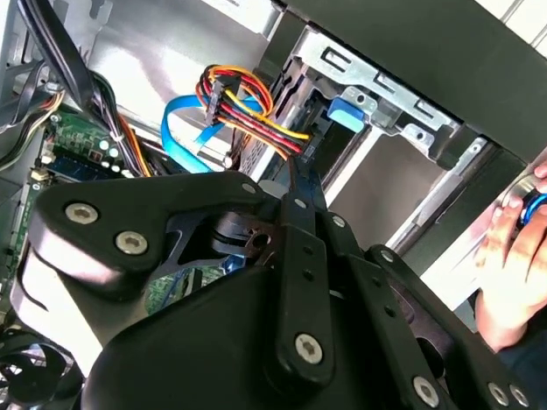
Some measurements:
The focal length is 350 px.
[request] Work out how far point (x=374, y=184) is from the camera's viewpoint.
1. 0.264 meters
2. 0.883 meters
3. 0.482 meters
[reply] 1
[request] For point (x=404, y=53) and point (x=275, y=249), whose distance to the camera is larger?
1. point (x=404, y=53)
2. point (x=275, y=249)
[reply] 1
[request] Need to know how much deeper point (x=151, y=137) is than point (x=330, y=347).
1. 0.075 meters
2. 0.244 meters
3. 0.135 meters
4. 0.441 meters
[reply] 2
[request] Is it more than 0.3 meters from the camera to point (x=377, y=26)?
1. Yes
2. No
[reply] 2
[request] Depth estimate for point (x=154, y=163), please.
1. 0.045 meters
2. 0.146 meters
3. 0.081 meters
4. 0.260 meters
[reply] 4
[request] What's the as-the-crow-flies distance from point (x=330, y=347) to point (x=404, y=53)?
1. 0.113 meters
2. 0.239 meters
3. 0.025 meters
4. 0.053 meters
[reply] 1
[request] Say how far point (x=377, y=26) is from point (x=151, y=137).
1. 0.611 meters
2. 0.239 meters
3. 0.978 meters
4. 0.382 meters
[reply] 2
